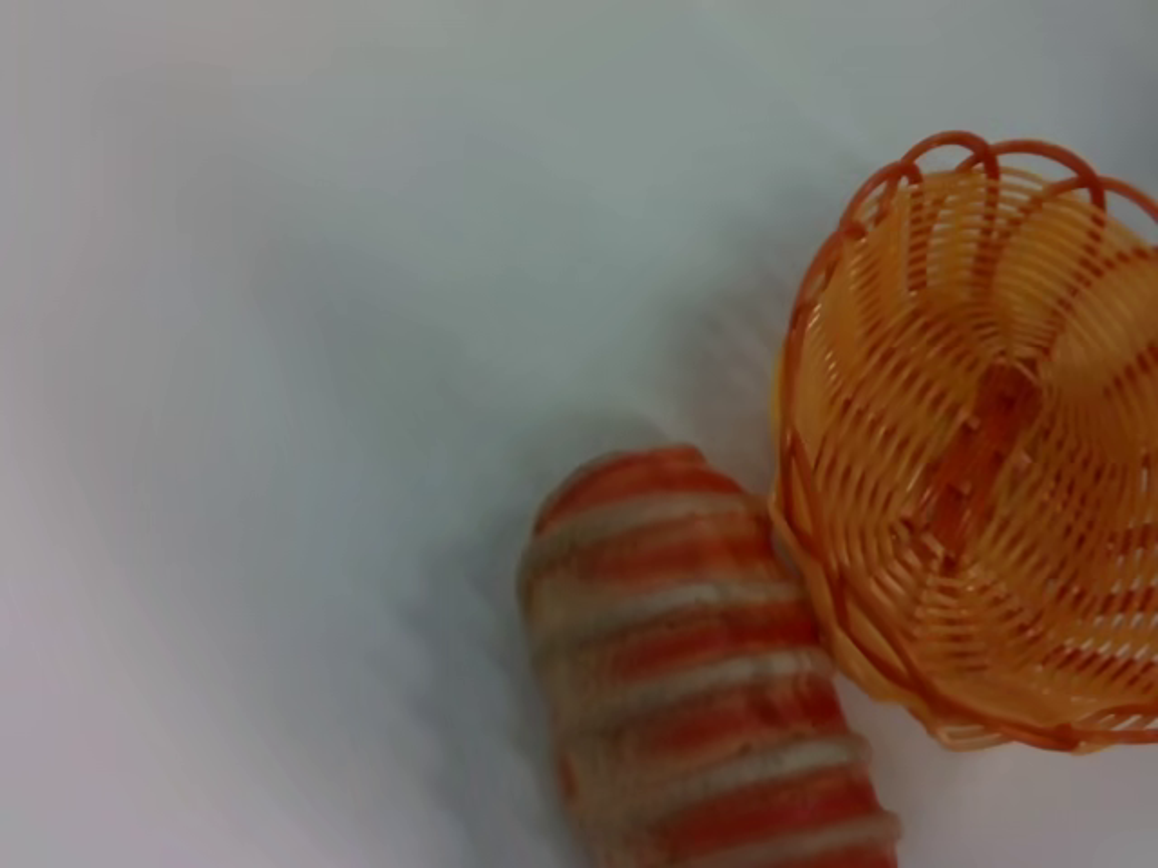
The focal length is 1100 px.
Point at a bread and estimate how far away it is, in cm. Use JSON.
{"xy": [697, 671], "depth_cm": 21.0}
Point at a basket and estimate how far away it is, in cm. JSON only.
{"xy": [977, 471], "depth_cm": 28.2}
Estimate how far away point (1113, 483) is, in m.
0.295
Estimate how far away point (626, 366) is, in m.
0.285
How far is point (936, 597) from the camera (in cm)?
25.7
